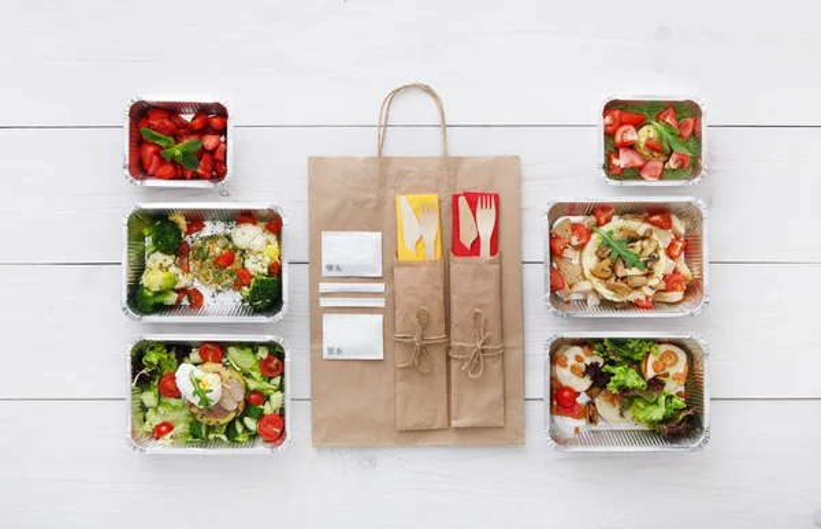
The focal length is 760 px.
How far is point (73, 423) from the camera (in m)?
1.052
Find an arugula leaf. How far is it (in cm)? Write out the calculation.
Location: (619, 249)
Edges: (593, 227), (642, 269)
Size in pixels = sqrt((642 - 593)^2 + (269 - 227)^2) = 65 px
Real size ≈ 8.4 cm
Depth = focal length * real size / size in pixels = 760 * 8.4 / 65 = 98.2 cm
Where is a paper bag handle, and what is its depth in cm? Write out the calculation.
Location: (387, 111)
Edges: (379, 120), (444, 110)
Size in pixels = sqrt((444 - 379)^2 + (120 - 110)^2) = 66 px
Real size ≈ 8.8 cm
Depth = focal length * real size / size in pixels = 760 * 8.8 / 66 = 101.3 cm
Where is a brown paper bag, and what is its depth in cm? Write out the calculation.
Location: (374, 208)
Edges: (393, 443), (418, 85)
Size in pixels = sqrt((418 - 393)^2 + (443 - 85)^2) = 359 px
Real size ≈ 48.3 cm
Depth = focal length * real size / size in pixels = 760 * 48.3 / 359 = 102.3 cm
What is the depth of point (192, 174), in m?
1.004
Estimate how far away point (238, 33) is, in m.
1.031
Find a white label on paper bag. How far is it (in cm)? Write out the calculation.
Location: (352, 336)
Edges: (322, 336), (381, 338)
Size in pixels = sqrt((381 - 322)^2 + (338 - 336)^2) = 59 px
Real size ≈ 7.9 cm
Depth = focal length * real size / size in pixels = 760 * 7.9 / 59 = 101.8 cm
